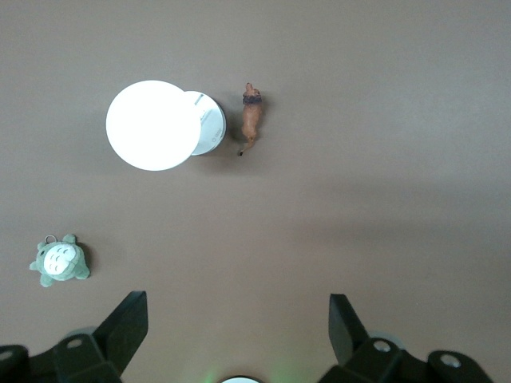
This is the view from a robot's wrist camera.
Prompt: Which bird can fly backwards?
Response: The hummingbird

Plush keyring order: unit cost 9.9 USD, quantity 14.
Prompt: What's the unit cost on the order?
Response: 9.9 USD

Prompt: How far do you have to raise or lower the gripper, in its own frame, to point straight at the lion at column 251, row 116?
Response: 16.5 centimetres up

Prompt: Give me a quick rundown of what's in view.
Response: A plain grey surface seen from above, with a bright white round-topped object and a small brown animal figure beside it. A small plush-looking character with a ring on top sits off to the left. Two gripper fingers reach in from the bottom, with part of another round white item at the bottom edge.

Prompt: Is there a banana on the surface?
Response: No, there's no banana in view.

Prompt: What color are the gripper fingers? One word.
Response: Black

